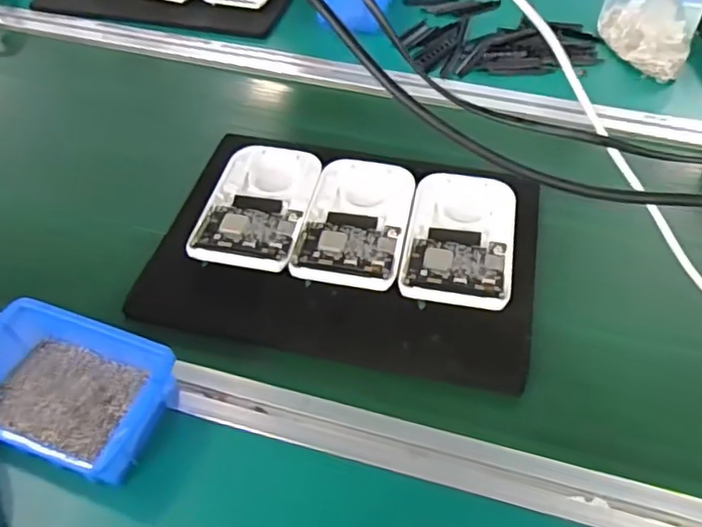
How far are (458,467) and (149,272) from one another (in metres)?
0.312

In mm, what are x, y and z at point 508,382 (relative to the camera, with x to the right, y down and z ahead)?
(130, 97, 507)

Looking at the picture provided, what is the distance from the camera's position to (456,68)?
766mm

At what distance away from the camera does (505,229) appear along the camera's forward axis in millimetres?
585

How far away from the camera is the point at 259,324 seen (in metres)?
0.557

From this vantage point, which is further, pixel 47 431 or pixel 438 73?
pixel 438 73

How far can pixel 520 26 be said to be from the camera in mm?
834

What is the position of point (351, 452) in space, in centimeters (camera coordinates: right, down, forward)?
(0.1, 14.6, 48.9)

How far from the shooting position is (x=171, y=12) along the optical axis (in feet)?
2.849

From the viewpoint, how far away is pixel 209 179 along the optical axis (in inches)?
24.78

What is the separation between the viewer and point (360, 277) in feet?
1.788

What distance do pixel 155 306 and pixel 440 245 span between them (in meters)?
0.262

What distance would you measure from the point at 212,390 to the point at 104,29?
1.927ft

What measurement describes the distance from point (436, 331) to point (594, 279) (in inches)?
5.86

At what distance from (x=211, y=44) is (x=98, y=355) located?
1.552 feet

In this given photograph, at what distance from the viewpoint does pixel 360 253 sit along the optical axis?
0.568m

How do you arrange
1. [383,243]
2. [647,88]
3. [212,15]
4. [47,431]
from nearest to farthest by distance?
[47,431], [383,243], [647,88], [212,15]

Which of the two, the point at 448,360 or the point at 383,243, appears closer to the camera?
the point at 448,360

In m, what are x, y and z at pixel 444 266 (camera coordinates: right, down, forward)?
(0.086, 0.002, 0.557)

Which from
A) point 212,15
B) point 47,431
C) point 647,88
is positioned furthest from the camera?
point 212,15

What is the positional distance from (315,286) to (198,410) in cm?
14.1

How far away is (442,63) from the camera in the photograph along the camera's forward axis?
30.44 inches
